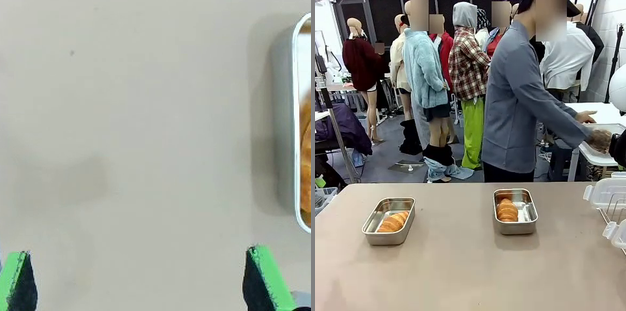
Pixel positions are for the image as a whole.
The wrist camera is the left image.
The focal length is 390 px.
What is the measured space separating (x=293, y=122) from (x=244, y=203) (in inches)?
3.56

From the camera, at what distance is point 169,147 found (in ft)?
1.09

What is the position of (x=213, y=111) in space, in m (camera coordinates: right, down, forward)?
(0.051, -0.038, 0.333)

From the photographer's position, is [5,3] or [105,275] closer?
[5,3]

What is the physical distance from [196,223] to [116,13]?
0.645 ft

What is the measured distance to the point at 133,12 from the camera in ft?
1.00

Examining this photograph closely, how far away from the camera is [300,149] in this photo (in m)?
0.34

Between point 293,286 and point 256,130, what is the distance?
0.18 meters

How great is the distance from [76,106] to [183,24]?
0.372 ft

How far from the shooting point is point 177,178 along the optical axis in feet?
1.11

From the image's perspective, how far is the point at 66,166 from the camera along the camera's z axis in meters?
0.32

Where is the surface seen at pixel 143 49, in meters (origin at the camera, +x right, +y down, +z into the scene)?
(-0.010, -0.087, 0.313)

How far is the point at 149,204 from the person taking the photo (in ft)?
1.11

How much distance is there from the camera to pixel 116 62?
31.1 centimetres

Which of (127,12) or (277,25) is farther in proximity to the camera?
(277,25)

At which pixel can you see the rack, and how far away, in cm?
(290, 160), 33.3 cm

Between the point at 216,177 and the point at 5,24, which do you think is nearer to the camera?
the point at 5,24

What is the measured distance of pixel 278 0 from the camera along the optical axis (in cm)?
32.6
